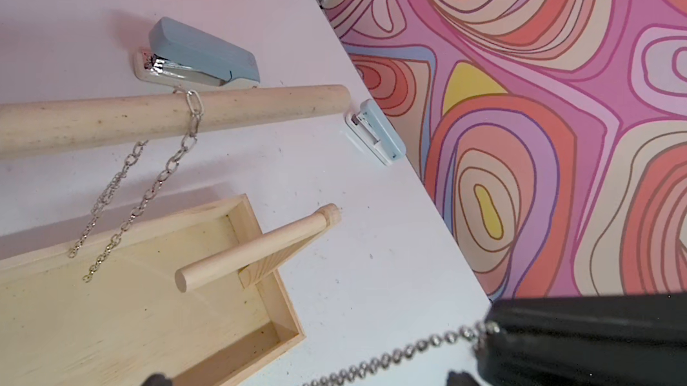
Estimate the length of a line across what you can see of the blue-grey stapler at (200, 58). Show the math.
Physical span ~ 13.4 cm
Opposite edges: (149, 48), (257, 69)
Span in the image = sqrt((257 - 149)**2 + (69 - 48)**2) = 110 px
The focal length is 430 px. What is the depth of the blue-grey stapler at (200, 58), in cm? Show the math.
Depth = focal length * physical span / span in the image = 430 * 13.4 / 110 = 52.4 cm
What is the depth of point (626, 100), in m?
0.60
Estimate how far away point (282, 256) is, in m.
0.40
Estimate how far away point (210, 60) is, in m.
0.50
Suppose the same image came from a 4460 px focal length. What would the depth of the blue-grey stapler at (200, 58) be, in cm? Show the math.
Depth = focal length * physical span / span in the image = 4460 * 13.4 / 110 = 543.3 cm
